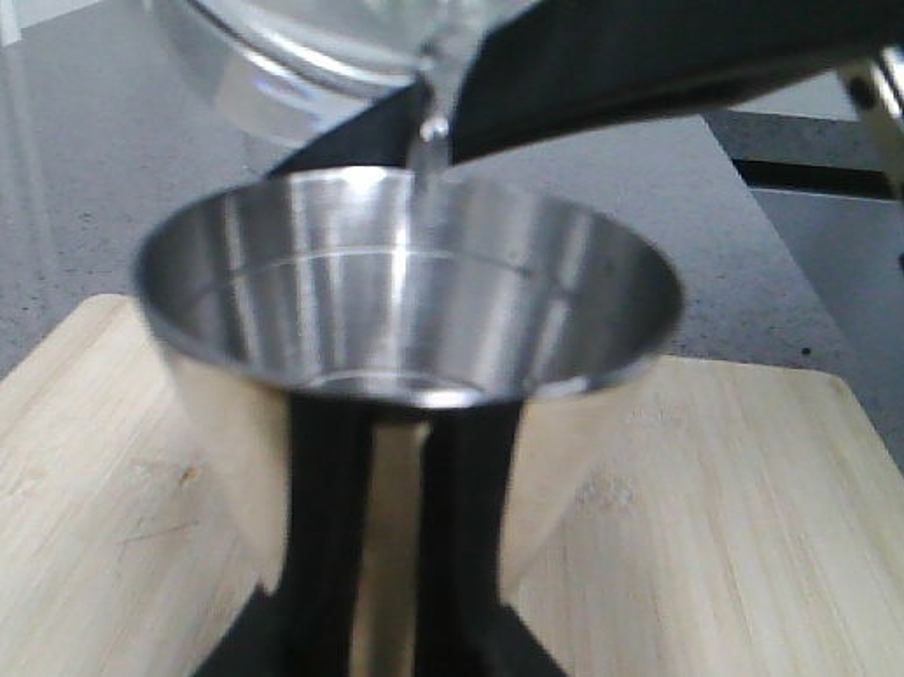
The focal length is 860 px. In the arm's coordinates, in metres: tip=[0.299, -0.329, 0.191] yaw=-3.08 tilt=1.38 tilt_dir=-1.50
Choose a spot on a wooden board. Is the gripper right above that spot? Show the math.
Wooden board: pixel (733, 586)
Where the gripper would land: (375, 630)
Offset right in the picture ≈ 0.089 m
Offset up in the picture ≈ 0.076 m
Picture right, in the arm's axes = (cos(yaw), sin(yaw)) = (cos(-3.08), sin(-3.08)) = (-0.998, -0.062)
Picture up, in the arm's axes = (-sin(yaw), cos(yaw)) = (0.062, -0.998)
Move = offset right × picture right + offset up × picture up = 0.089 × (-0.998, -0.062) + 0.076 × (0.062, -0.998) = (-0.084, -0.081) m
Target = tip + move = (0.299, -0.329) + (-0.084, -0.081) = (0.215, -0.410) m
Distance to move = √((-0.084)² + (-0.081)²) = 0.117 m
Lined up (within 0.02 m)? 0.117 ≥ 0.02, so no
